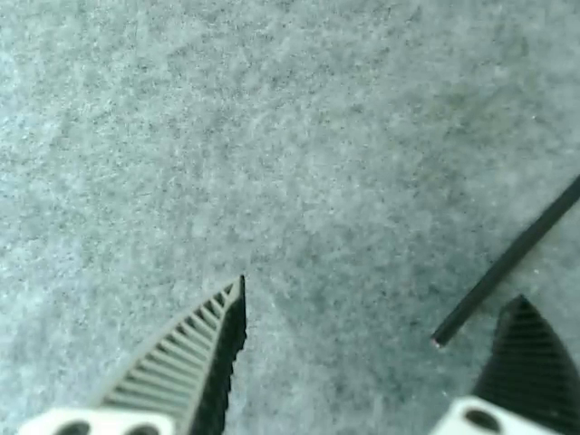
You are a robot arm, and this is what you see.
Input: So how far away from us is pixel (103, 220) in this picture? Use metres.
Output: Looks like 0.177 m.
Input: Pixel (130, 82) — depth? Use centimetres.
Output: It's roughly 19.1 cm from the lens.
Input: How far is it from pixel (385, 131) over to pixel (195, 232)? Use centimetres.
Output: Best guess: 8.9 cm.
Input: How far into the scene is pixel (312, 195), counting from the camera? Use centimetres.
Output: Approximately 16.7 cm.
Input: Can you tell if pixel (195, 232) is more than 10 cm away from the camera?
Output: yes
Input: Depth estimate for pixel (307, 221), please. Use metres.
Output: I'd say 0.165 m.
